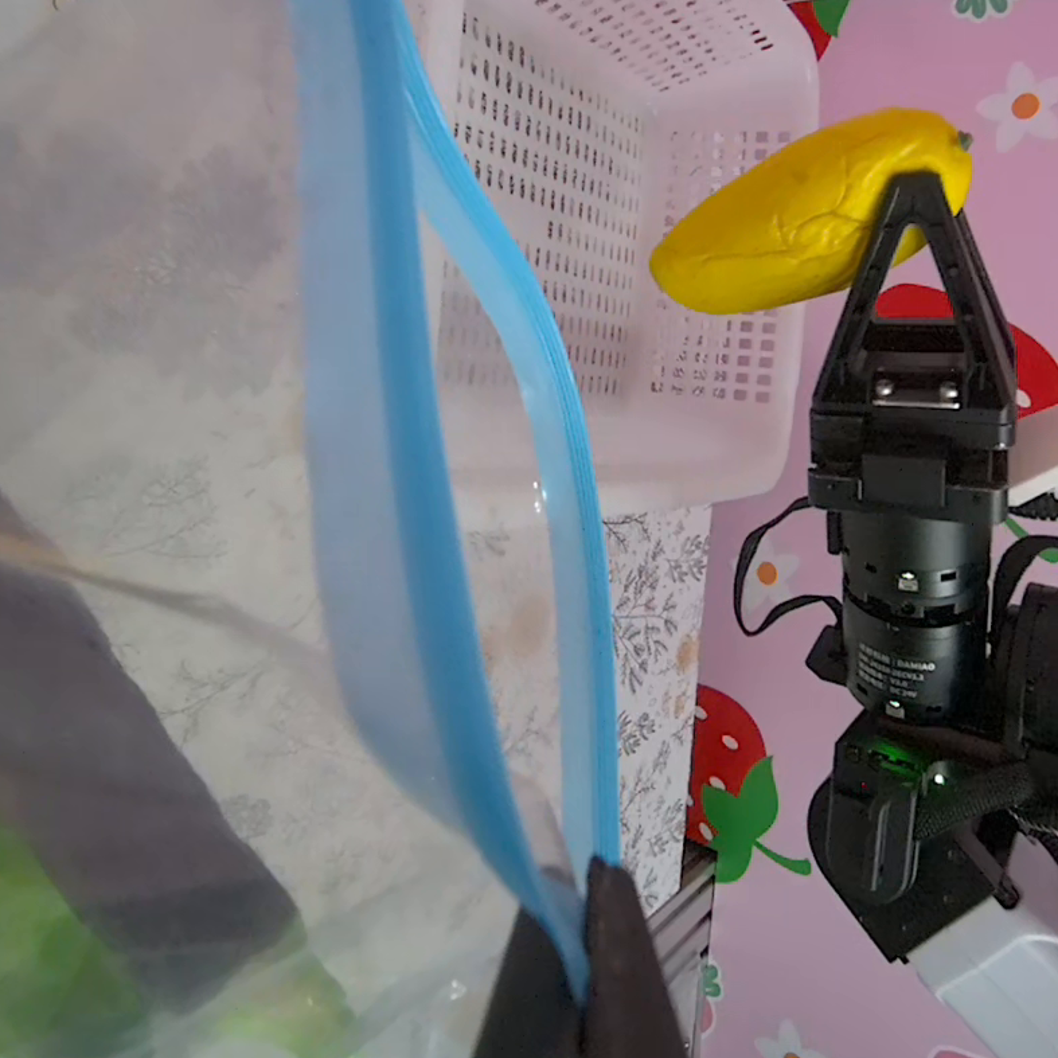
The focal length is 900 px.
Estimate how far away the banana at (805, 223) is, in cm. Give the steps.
Actual span ≈ 11.4 cm
Edges: (682, 305), (954, 126)
Span in the image = sqrt((954 - 682)^2 + (305 - 126)^2) = 326 px
Distance = focal length * actual span / span in the image = 900 * 11.4 / 326 = 31.5 cm
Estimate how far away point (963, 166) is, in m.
0.311
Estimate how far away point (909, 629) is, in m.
0.348
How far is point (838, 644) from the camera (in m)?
0.410
